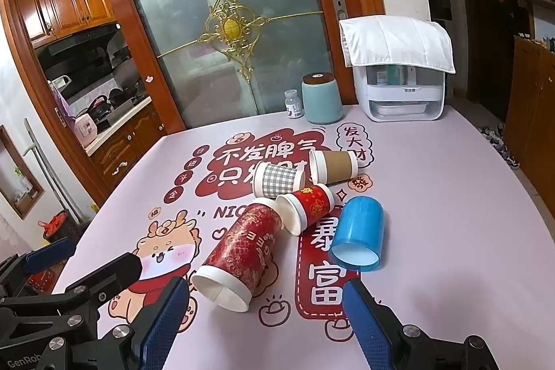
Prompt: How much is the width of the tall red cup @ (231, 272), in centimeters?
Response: 7.4 cm wide.

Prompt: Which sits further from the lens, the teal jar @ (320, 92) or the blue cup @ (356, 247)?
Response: The teal jar is deeper.

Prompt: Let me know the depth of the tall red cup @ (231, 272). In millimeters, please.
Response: 303 mm or so.

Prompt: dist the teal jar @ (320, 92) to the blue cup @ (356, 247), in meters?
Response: roughly 0.476 m

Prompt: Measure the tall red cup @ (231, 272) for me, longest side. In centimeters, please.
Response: It comes to about 18.3 cm.

